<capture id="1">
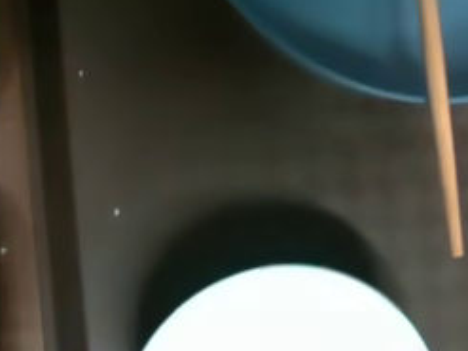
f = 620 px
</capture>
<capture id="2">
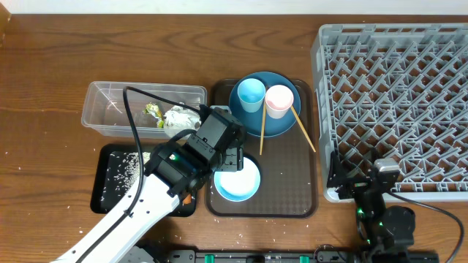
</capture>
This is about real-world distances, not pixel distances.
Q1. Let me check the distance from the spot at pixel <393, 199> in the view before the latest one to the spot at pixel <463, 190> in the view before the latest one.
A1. ~3.5 centimeters

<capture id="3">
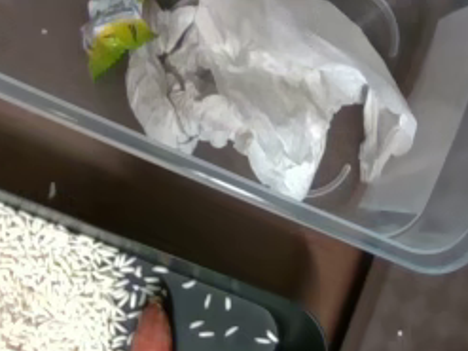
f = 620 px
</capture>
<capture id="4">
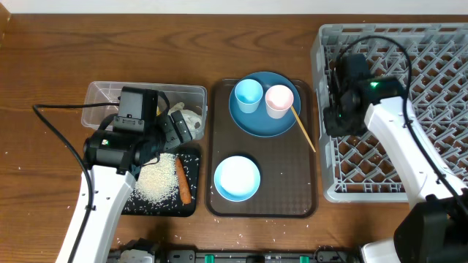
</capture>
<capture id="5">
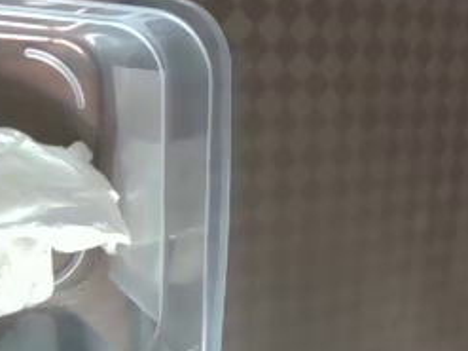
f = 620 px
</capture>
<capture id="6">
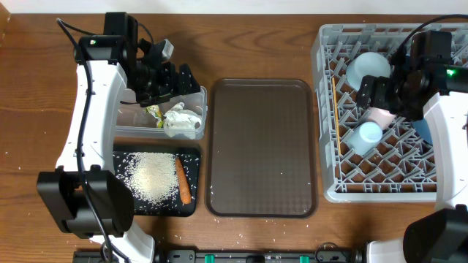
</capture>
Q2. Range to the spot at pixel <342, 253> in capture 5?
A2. ~33.8 centimeters

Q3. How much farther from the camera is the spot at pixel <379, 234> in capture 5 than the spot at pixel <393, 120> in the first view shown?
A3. 7.0 centimeters

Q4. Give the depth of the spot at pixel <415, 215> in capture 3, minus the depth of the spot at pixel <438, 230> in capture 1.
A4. -5.7 centimeters

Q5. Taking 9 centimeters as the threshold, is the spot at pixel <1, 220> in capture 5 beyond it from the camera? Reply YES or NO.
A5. YES

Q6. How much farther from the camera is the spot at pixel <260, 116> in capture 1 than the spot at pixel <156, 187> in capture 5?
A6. 4.9 centimeters

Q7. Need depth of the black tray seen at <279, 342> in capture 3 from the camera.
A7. ~27.1 centimeters

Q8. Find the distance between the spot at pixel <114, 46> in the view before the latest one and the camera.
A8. ~24.7 centimeters

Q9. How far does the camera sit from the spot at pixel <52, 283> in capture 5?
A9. ~25.0 centimeters

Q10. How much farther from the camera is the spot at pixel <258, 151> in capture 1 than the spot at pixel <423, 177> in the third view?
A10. 4.2 centimeters

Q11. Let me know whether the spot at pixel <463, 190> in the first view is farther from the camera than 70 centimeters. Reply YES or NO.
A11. NO

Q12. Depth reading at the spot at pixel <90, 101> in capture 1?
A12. ~26.1 centimeters

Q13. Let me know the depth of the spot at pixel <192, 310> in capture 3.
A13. ~26.4 centimeters

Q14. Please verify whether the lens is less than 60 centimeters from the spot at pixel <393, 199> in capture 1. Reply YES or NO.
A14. YES

